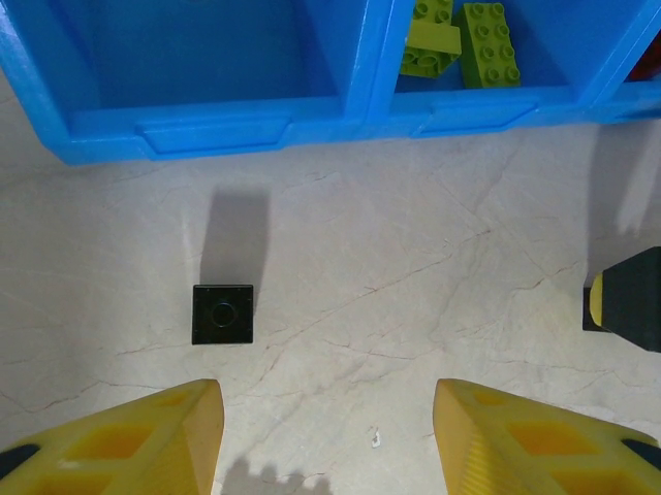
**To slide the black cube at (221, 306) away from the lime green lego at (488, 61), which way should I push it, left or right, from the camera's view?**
left

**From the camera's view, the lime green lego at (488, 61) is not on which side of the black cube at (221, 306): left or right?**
left

